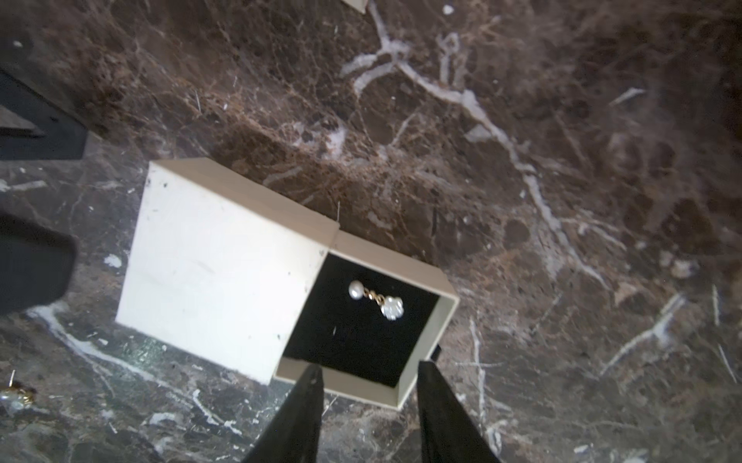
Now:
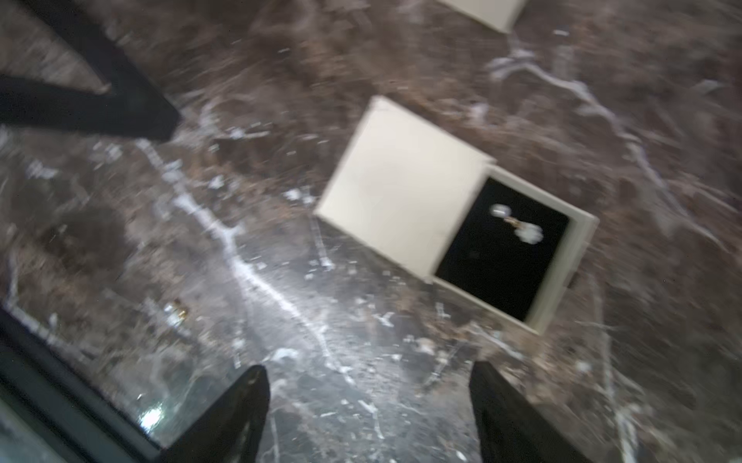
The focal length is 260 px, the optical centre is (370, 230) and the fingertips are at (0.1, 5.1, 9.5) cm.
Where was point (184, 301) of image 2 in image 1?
[25, 383]
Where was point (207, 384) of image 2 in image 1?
[89, 449]
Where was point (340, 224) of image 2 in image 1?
[150, 333]
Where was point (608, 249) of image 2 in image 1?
[490, 295]
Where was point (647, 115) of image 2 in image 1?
[551, 138]
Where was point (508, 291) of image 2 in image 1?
[376, 361]
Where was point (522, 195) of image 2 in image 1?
[381, 270]
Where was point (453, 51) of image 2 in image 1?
[292, 44]
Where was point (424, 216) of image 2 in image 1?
[256, 321]
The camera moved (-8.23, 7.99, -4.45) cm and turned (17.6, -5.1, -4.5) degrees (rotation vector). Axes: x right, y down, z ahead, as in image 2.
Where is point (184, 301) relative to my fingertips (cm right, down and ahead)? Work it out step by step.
In image 1: (25, 383)
Lens distortion: small
With the camera's turn undone = (25, 383) rotated by (-17.6, 5.1, 4.5) degrees = (-2, 454)
Parallax in x = -2 - 184 = -186 px
Pixels from centre = -2 - 370 = -372 px
Depth = (focal length · move right - pixels from centre · move ahead) / parallax = (260 · (-8.23) - (-372) · (-4.45)) / (-186) = (-2139.8 - 1655.4) / (-186) = -3795.2 / (-186) = 20.4 cm
Right of the camera ≈ -14.6 cm
Down from the camera ≈ 5.2 cm
Offset = (right, down, depth) - fingertips = (-14.6, 5.2, 20.4) - (0.1, 5.1, 9.5) = (-14.7, 0.1, 10.9) cm
Would the fingertips close on that exact spot? no
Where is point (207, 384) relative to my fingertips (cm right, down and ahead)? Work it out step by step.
In image 1: (89, 449)
Lens distortion: small
With the camera's turn undone = (89, 449) rotated by (-17.6, 5.1, 4.5) degrees = (23, 565)
Parallax in x = 23 - 207 = -184 px
Pixels from centre = 23 - 370 = -347 px
Depth = (focal length · move right - pixels from centre · move ahead) / parallax = (260 · (-8.23) - (-347) · (-4.45)) / (-184) = (-2139.8 - 1544.15) / (-184) = -3683.95 / (-184) = 20.0 cm
Right of the camera ≈ -12.6 cm
Down from the camera ≈ 11.1 cm
Offset = (right, down, depth) - fingertips = (-12.6, 11.1, 20.0) - (0.1, 5.1, 9.5) = (-12.7, 6.0, 10.5) cm
Would the fingertips close on that exact spot? no
